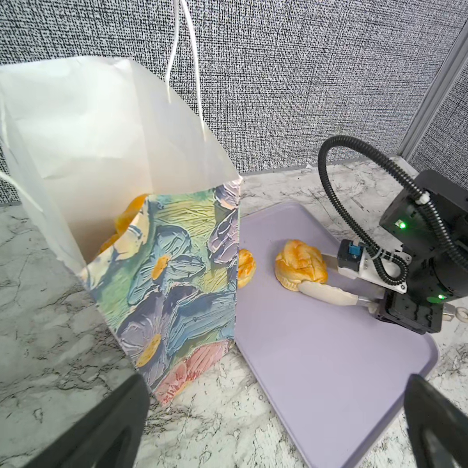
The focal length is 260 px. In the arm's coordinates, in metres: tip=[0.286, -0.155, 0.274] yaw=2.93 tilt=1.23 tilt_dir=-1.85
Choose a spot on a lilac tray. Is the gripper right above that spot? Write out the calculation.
Lilac tray: at (333, 365)
Spot straight below the gripper: (228, 466)
Error right in the image ≈ 0.138 m
Error up in the image ≈ 0.105 m
Image right, in the arm's axes = (cos(yaw), sin(yaw)) = (cos(2.93), sin(2.93)) = (-0.978, 0.210)
Image up, in the arm's axes = (-sin(yaw), cos(yaw)) = (-0.210, -0.978)
Move = error right * image right + error up * image up = 0.138 * (-0.978, 0.210) + 0.105 * (-0.210, -0.978) = (-0.157, -0.074) m
Goal = tip + move = (0.286, -0.155) + (-0.157, -0.074) = (0.129, -0.229) m
Distance to move = sqrt((-0.157)^2 + (-0.074)^2) = 0.174 m
Lined up (within 0.02 m)? 0.174 >= 0.02, so no
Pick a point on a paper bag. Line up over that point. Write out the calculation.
Paper bag: at (171, 259)
Spot straight below the gripper: (228, 466)
Error right in the image ≈ -0.059 m
Error up in the image ≈ 0.086 m
Image right, in the arm's axes = (cos(yaw), sin(yaw)) = (cos(2.93), sin(2.93)) = (-0.978, 0.210)
Image up, in the arm's axes = (-sin(yaw), cos(yaw)) = (-0.210, -0.978)
Move = error right * image right + error up * image up = -0.059 * (-0.978, 0.210) + 0.086 * (-0.210, -0.978) = (0.040, -0.096) m
Goal = tip + move = (0.286, -0.155) + (0.040, -0.096) = (0.326, -0.251) m
Distance to move = sqrt(0.040^2 + (-0.096)^2) = 0.104 m
Lined up before the move (within 0.02 m)? 0.104 >= 0.02, so no
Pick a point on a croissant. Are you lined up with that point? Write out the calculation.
Croissant: at (301, 263)
Spot straight below the gripper: (228, 466)
Error right in the image ≈ 0.089 m
Error up in the image ≈ 0.229 m
Image right, in the arm's axes = (cos(yaw), sin(yaw)) = (cos(2.93), sin(2.93)) = (-0.978, 0.210)
Image up, in the arm's axes = (-sin(yaw), cos(yaw)) = (-0.210, -0.978)
Move = error right * image right + error up * image up = 0.089 * (-0.978, 0.210) + 0.229 * (-0.210, -0.978) = (-0.135, -0.205) m
Goal = tip + move = (0.286, -0.155) + (-0.135, -0.205) = (0.151, -0.360) m
Distance to move = sqrt((-0.135)^2 + (-0.205)^2) = 0.245 m
Lined up (within 0.02 m)? 0.245 >= 0.02, so no
